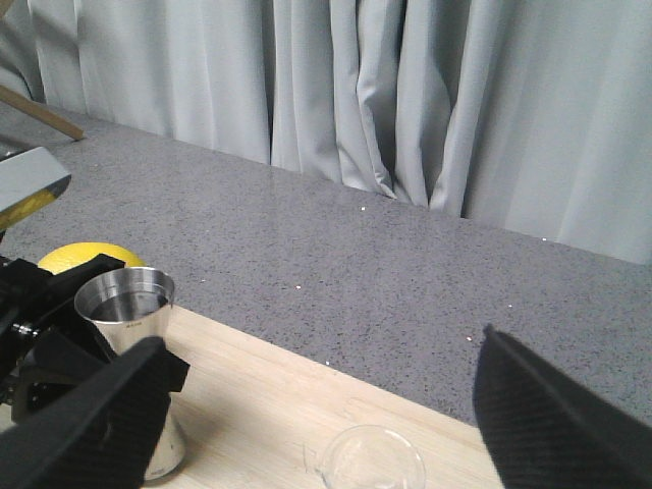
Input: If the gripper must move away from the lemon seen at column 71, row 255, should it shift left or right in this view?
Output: right
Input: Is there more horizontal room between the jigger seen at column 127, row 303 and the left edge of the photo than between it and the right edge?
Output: no
